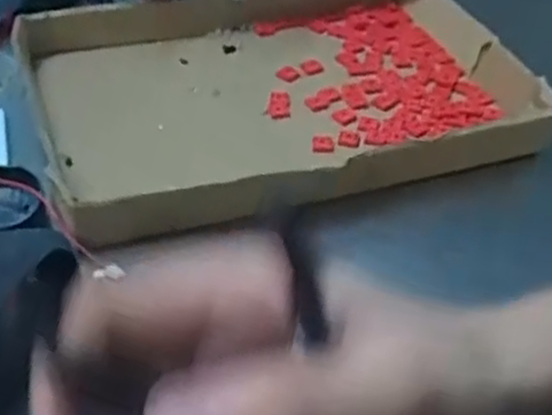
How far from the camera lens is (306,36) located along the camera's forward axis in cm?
60.1

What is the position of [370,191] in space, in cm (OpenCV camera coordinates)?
(5.7, -0.9, 46.0)

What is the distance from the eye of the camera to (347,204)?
1.512ft

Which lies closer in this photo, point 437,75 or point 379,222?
point 379,222

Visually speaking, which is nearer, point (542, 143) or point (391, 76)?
point (542, 143)

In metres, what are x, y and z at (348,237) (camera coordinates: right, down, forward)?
(0.044, 0.019, 0.465)

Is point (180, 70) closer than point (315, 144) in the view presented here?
No

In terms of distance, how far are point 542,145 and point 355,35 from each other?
0.19 m

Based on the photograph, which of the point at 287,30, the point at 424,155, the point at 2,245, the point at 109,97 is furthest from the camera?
the point at 287,30

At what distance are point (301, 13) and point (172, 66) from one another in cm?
12.4

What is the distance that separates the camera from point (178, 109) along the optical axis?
0.52 meters

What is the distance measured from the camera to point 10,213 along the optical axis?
425 millimetres

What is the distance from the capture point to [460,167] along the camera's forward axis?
47.4 cm

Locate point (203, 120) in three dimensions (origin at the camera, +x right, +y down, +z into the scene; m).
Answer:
(-0.049, -0.058, 0.514)

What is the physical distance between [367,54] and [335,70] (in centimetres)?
3.7

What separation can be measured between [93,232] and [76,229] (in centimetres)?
1.1

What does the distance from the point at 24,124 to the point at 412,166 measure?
9.84 inches

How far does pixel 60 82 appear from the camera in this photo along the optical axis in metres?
0.54

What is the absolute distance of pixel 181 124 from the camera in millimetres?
508

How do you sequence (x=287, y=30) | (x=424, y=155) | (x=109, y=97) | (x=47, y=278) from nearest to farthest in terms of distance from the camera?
(x=47, y=278), (x=424, y=155), (x=109, y=97), (x=287, y=30)

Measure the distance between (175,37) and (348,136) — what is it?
18.7cm

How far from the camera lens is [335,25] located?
2.034ft

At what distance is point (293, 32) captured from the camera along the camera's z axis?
1.984 ft
